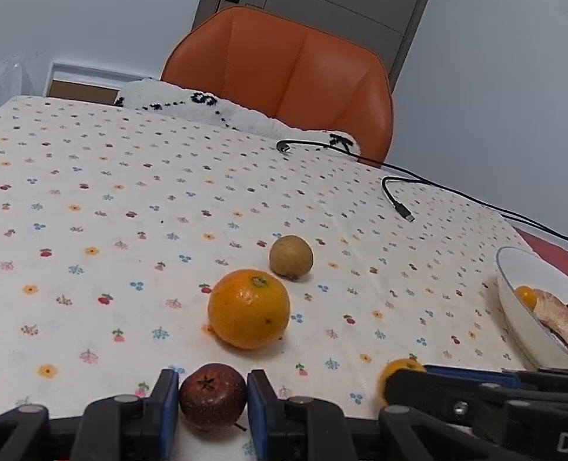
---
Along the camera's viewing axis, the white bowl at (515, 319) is 30.5 centimeters out.
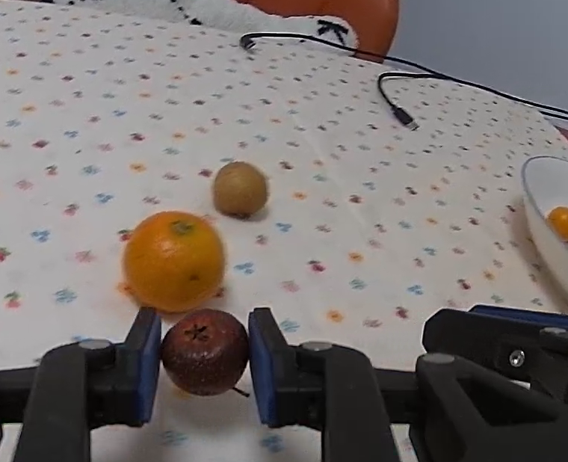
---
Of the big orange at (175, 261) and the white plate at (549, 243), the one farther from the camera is the white plate.
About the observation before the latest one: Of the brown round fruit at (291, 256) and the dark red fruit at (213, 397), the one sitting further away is the brown round fruit.
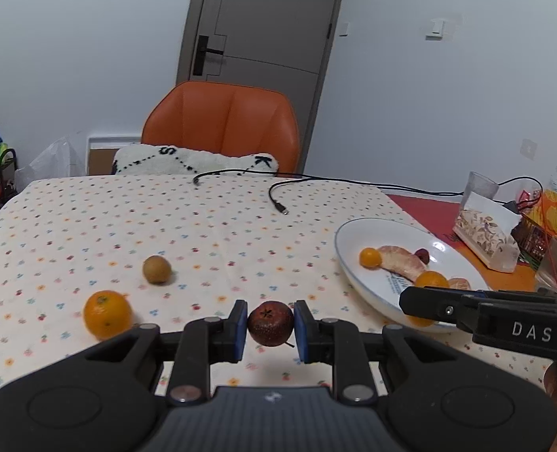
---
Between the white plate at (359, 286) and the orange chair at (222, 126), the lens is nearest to the white plate.
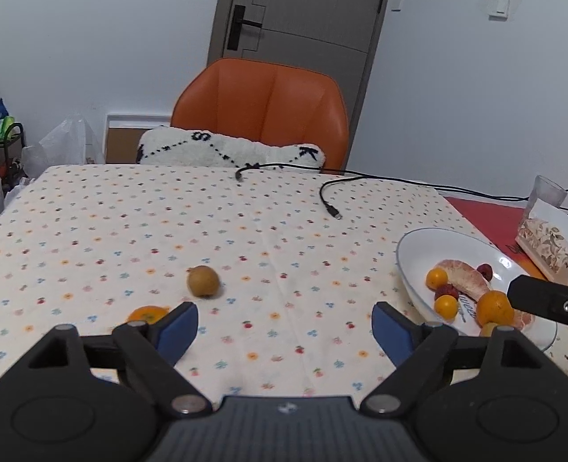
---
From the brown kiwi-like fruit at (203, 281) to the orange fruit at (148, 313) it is 6.8 centimeters.
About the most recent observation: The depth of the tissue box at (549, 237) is 42.7 centimeters.
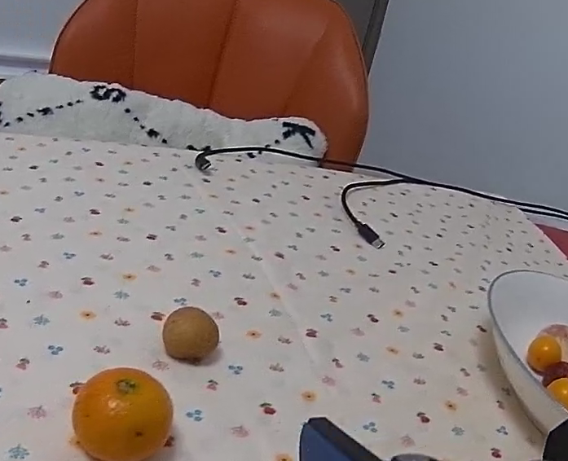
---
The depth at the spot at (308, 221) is 48.8 centimeters.
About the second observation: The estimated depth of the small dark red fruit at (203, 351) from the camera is 13.8 centimeters.
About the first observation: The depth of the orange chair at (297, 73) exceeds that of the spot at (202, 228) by 62.1 centimeters.
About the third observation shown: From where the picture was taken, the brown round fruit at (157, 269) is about 24.9 centimeters away.
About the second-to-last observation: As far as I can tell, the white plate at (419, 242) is 36.3 centimeters from the camera.
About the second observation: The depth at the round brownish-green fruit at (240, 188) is 26.5 centimeters.
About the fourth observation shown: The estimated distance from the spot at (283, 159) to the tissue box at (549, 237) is 62.0 centimeters.
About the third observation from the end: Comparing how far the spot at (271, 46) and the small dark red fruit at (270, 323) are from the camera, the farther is the spot at (271, 46).
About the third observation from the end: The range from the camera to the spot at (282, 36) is 148.0 centimeters.
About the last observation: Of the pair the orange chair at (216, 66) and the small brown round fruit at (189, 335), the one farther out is the orange chair.
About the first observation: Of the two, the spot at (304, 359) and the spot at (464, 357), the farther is the spot at (464, 357).
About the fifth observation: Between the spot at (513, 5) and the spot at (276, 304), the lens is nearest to the spot at (276, 304).
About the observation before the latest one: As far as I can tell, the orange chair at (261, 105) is 88.2 centimeters from the camera.
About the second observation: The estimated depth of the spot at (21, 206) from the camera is 22.6 centimeters.
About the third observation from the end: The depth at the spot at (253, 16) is 136.4 centimeters.
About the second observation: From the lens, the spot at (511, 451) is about 6.7 centimeters away.
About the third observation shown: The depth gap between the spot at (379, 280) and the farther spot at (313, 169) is 153.2 centimeters.
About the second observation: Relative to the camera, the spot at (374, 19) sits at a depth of 81.0 centimeters.
